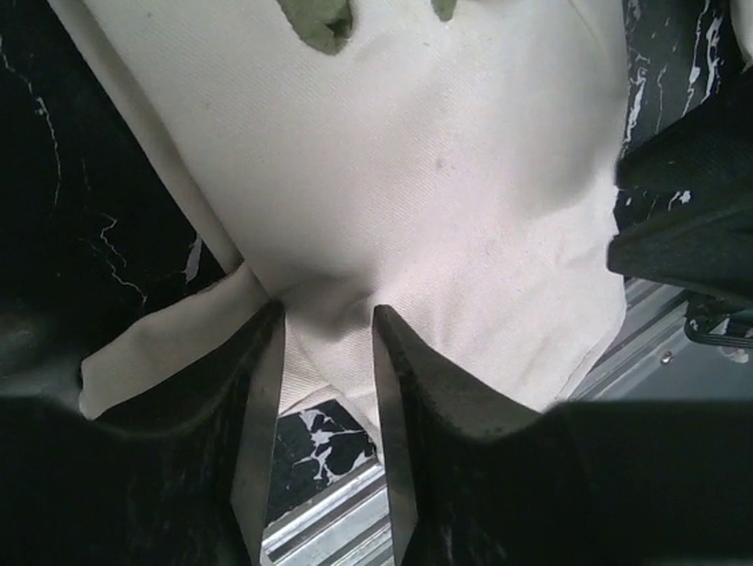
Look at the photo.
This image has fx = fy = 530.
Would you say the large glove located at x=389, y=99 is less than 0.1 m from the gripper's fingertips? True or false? true
